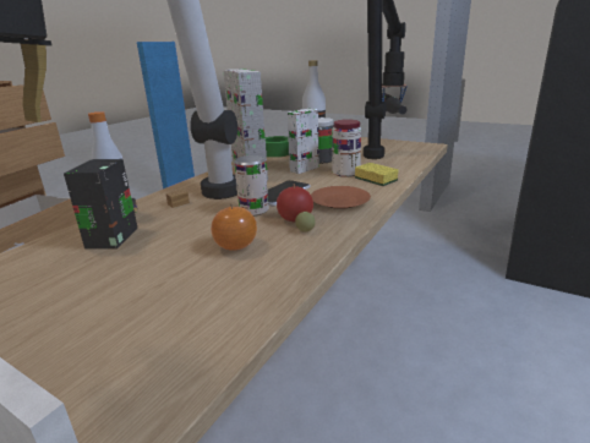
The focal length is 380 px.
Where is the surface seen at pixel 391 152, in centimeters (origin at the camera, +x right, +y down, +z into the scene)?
(32.7, -23.8, 128.3)

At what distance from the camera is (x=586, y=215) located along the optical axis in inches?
54.20

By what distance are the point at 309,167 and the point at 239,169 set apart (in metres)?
0.363

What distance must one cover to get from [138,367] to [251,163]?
452mm

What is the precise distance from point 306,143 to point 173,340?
0.725 m

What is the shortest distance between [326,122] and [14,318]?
87.6 cm

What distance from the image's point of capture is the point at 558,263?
4.890 ft

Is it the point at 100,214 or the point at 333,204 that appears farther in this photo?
the point at 333,204

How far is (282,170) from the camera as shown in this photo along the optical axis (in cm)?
114.2

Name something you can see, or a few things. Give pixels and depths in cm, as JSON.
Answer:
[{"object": "sponge", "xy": [376, 174], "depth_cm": 98.7}, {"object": "box", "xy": [102, 202], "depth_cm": 69.4}, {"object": "can", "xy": [251, 184], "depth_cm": 81.0}]

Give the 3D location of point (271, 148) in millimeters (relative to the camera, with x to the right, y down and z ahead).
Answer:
(-79, -246, 1268)

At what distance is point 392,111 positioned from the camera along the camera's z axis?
1.412 m

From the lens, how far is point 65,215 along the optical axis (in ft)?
5.748

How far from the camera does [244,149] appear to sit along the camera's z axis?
101.9 centimetres

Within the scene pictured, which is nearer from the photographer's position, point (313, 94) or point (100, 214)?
point (100, 214)

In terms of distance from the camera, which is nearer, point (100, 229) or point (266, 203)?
point (100, 229)

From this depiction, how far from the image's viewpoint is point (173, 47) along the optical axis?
2.341 metres

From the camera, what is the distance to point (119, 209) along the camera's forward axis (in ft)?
2.419
